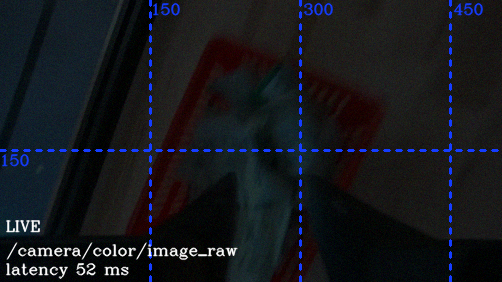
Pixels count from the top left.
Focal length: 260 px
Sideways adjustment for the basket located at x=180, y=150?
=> left 0.060 metres
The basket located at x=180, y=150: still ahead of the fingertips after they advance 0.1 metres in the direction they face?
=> no
